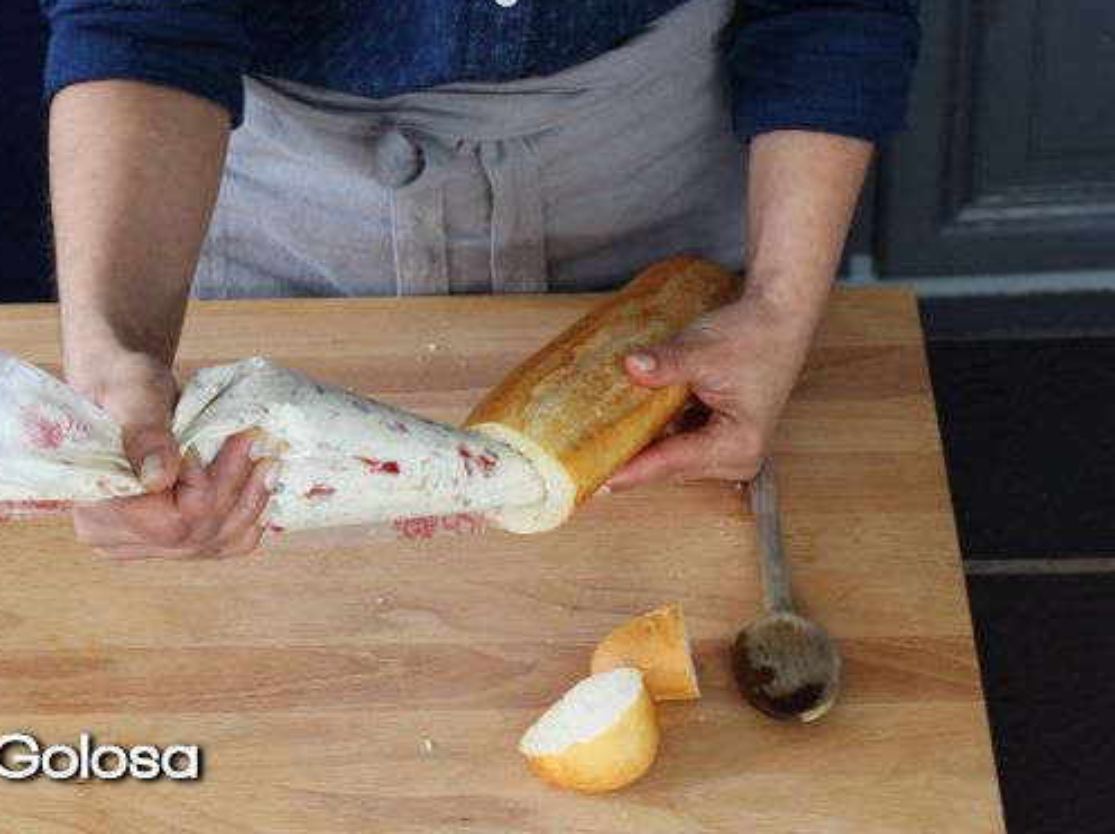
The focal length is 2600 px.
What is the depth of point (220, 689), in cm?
159.2
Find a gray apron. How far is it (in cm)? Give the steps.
Location: (485, 178)
Opposite edges: (212, 227), (732, 137)
Apparent size = sqrt((732 - 212)^2 + (227 - 137)^2) = 528 px
Physical size ≈ 37.0 cm
Depth = focal length * physical size / apparent size = 2600 * 37.0 / 528 = 182.2 cm
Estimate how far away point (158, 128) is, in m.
1.640
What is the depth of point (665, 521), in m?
1.675
